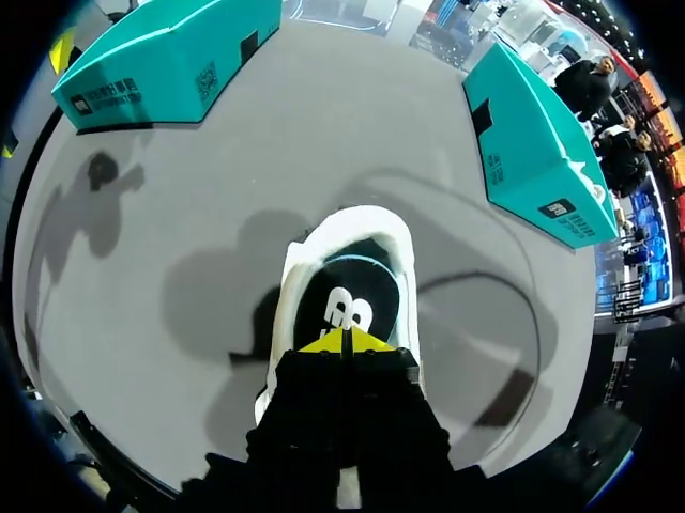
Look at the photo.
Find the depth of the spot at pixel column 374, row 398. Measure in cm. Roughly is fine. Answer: About 6 centimetres from the camera.
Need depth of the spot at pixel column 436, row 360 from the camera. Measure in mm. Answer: Its depth is about 212 millimetres.
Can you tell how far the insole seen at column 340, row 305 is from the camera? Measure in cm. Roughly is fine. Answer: 13 centimetres.
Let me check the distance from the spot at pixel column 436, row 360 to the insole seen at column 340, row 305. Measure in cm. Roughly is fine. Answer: The distance is about 16 centimetres.
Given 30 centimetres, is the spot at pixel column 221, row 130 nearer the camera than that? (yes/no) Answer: Yes.
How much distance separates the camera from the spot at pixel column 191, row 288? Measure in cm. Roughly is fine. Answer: Depth: 17 centimetres.
